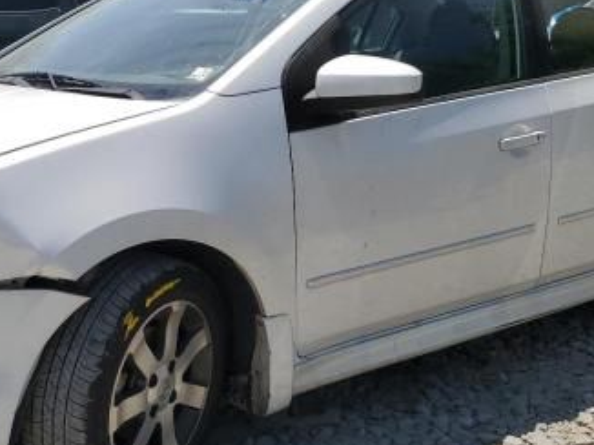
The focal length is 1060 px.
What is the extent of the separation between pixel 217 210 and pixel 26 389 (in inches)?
27.7

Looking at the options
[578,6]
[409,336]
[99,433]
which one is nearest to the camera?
[99,433]

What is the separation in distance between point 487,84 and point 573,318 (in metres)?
1.53

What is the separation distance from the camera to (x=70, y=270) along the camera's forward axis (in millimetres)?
2621

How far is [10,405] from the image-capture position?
8.47ft

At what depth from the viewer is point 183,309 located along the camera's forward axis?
2916 millimetres

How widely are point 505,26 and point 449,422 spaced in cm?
142

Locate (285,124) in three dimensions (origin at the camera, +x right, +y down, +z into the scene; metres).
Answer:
(-0.04, -0.28, 3.12)

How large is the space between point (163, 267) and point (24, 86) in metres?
0.93

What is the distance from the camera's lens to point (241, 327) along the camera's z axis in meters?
3.12

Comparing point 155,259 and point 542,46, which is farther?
point 542,46

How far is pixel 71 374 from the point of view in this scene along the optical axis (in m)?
2.66

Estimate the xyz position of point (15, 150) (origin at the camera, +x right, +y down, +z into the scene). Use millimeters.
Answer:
(-716, -184, 2666)

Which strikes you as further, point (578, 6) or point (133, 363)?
point (578, 6)

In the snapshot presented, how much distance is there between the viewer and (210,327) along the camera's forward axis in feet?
9.89

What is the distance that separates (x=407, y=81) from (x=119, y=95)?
2.76 feet

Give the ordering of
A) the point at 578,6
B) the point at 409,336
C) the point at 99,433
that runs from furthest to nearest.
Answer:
the point at 578,6 → the point at 409,336 → the point at 99,433

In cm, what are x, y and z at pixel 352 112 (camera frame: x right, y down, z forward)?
(17, -33, 327)

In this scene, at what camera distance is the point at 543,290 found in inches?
159

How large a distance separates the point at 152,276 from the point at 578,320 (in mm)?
2632

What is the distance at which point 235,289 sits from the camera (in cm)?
309

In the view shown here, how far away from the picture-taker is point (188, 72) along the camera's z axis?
126 inches
